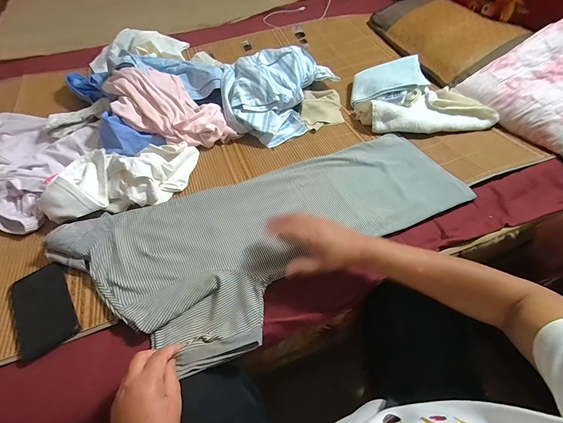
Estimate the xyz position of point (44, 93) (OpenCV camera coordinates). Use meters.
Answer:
(-0.780, -0.387, 0.897)

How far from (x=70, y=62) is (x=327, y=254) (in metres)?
1.228

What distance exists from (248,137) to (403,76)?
48.8 centimetres

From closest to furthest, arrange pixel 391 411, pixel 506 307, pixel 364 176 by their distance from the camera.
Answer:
pixel 391 411
pixel 506 307
pixel 364 176

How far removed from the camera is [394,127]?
729 millimetres

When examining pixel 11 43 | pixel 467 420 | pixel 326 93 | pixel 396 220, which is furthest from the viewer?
pixel 11 43

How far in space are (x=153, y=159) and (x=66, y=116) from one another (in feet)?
1.200

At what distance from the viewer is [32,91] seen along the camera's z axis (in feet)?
2.931

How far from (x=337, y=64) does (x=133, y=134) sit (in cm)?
79.6

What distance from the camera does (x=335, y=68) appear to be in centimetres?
105.8

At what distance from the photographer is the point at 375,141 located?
717mm

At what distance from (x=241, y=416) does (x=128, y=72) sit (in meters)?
0.771

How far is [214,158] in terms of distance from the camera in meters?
0.706

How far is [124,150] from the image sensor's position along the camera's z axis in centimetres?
66.4

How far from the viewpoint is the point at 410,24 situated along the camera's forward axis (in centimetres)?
104.4

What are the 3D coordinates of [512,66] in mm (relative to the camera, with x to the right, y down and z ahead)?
(617, -387, 730)

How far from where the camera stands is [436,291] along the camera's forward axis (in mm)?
405

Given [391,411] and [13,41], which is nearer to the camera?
[391,411]

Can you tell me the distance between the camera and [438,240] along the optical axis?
0.536 metres

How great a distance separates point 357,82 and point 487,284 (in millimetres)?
697

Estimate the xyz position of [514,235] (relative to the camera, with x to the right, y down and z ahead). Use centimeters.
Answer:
(48.2, 5.0, 56.4)

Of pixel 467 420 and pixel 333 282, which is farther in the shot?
pixel 333 282
